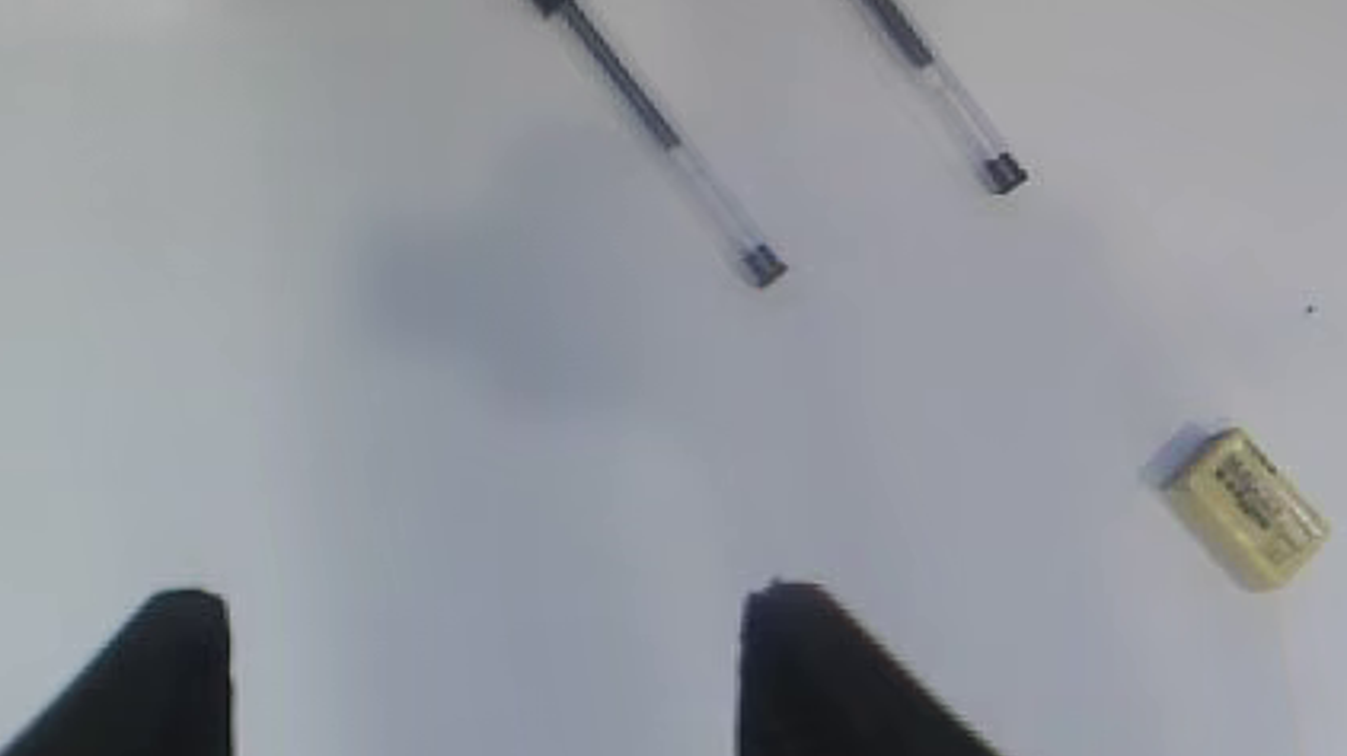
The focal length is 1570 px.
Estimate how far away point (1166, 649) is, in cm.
36.5
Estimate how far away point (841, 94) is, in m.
0.386
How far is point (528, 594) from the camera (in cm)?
34.1
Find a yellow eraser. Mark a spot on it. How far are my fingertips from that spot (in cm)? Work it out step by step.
Where the fingertips would meet: at (487, 700), depth ~ 12.0 cm
Yellow eraser: at (1233, 496), depth ~ 36.8 cm
Ahead = object depth - fingertip depth = 36.8 - 12.0 = 24.8 cm
Right of the fingertips ~ 17.8 cm
Down from the fingertips ~ 1.7 cm
Straight-line distance = sqrt(ahead**2 + right**2 + down**2) = sqrt(24.8**2 + 17.8**2 + 1.7**2) = 30.6 cm
